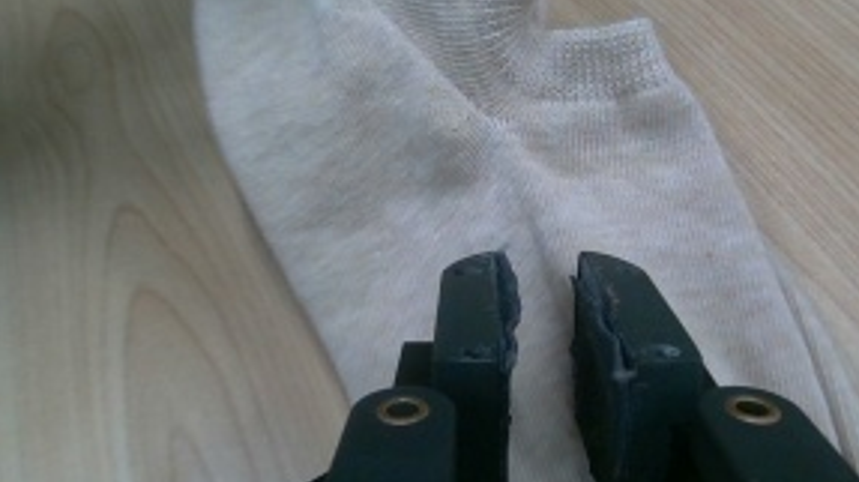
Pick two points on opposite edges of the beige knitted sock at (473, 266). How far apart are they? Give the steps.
True span ≈ 8.6 cm
Endpoints: (325, 342), (715, 145)
Span in pixels = √((715 − 325)² + (342 − 145)²) = 437 px
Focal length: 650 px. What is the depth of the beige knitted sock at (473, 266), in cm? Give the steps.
Distance from the camera = focal length × true span / span in pixels = 650 × 8.6 / 437 = 12.8 cm
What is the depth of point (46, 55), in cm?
20.7
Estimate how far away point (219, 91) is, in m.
0.164
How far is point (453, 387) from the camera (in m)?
0.073
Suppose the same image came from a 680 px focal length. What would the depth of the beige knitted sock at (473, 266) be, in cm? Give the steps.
Distance from the camera = focal length × true span / span in pixels = 680 × 8.6 / 437 = 13.4 cm
